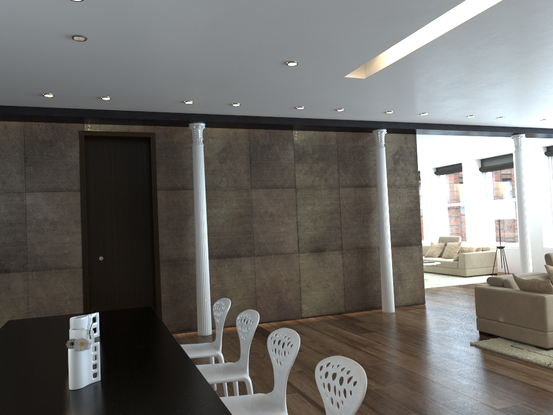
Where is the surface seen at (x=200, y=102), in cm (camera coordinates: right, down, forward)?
(-93, -129, 590)

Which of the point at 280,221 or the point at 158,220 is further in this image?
the point at 280,221

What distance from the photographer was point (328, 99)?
603 centimetres

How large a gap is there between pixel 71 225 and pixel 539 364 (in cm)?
560

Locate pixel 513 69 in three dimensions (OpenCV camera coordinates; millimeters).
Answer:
(2533, -1472, 5111)

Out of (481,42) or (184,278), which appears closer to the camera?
(481,42)

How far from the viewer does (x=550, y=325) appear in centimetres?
499

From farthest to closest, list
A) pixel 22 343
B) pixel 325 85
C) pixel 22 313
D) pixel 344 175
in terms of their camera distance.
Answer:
pixel 344 175 → pixel 22 313 → pixel 325 85 → pixel 22 343

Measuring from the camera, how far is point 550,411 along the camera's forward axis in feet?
11.5

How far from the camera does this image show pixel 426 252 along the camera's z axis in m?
13.4

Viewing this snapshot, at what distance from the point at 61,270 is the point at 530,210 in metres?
10.2

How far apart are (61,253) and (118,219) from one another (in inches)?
34.2

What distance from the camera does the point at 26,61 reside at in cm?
427

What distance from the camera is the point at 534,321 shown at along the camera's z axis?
16.8ft

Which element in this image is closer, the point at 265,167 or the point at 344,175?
the point at 265,167

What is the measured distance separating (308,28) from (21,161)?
4249 mm

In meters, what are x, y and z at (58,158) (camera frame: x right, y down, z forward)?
(-2.84, -0.64, 6.23)

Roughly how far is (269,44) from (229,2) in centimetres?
84

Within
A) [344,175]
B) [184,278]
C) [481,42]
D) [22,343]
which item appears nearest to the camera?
[22,343]

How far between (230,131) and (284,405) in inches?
197

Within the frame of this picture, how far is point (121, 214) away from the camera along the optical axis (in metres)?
6.70

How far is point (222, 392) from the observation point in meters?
4.21

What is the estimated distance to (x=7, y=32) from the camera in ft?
11.9
